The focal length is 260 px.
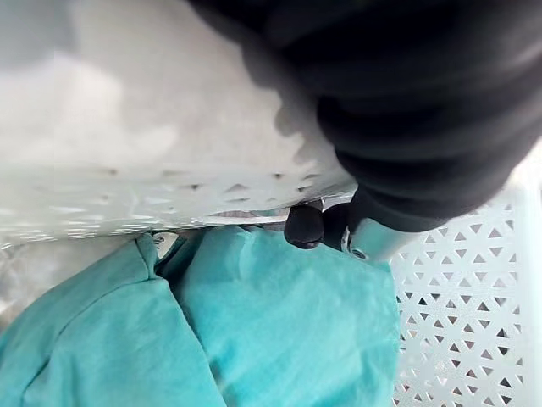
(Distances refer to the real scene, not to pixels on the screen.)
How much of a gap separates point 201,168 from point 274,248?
88 mm

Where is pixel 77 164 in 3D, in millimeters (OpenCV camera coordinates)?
(-45, -11, 58)

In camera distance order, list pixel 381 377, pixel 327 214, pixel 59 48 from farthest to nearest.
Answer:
pixel 381 377
pixel 327 214
pixel 59 48

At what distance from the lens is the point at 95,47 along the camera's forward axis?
0.038 m

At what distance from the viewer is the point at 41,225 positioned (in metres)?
0.096

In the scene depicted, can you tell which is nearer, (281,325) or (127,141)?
(127,141)

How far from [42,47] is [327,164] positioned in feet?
0.215

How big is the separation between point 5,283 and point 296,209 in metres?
0.179

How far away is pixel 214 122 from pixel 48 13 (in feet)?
0.101

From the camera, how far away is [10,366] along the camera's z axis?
121 mm

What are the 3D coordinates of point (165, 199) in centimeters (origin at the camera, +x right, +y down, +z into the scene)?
(-3.9, -0.5, 9.0)

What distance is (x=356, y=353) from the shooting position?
0.159m

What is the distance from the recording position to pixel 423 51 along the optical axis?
39 millimetres

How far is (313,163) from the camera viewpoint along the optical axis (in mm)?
78

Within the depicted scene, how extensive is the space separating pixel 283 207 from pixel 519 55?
0.091 metres

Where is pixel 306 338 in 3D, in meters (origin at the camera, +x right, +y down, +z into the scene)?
(0.016, 0.070, 0.142)

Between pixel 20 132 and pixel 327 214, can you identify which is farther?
pixel 327 214

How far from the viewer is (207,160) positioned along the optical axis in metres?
0.067

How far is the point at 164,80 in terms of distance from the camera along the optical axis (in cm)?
4.7

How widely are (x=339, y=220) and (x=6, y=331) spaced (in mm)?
180

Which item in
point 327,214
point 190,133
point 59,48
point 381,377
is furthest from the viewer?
point 381,377

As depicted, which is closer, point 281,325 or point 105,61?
point 105,61

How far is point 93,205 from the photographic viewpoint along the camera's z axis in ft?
0.284
